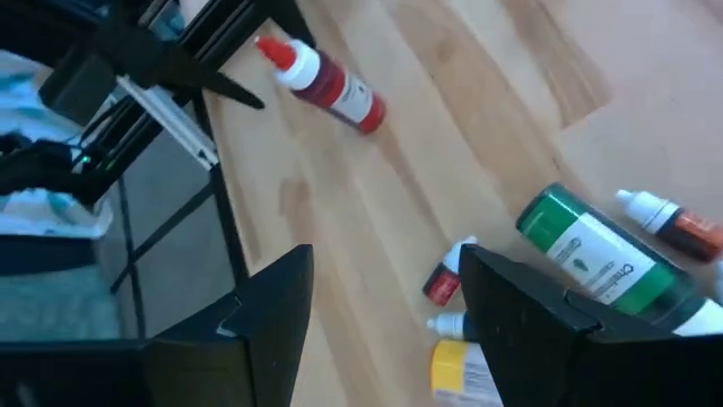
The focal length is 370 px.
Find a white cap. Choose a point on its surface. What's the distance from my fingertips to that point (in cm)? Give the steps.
Where the fingertips would meet: pixel (396, 266), depth ~ 10.9 cm
White cap: pixel (649, 209), depth ~ 18.1 cm
Ahead = object depth - fingertip depth = 18.1 - 10.9 = 7.2 cm
Right of the fingertips ~ 13.3 cm
Down from the fingertips ~ -1.5 cm
Distance = sqrt(ahead**2 + right**2 + down**2) = sqrt(7.2**2 + 13.3**2 + (-1.5)**2) = 15.2 cm
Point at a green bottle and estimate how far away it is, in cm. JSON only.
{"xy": [628, 277], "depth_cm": 16.7}
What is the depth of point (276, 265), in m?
0.09
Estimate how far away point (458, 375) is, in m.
0.20
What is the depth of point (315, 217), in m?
0.32
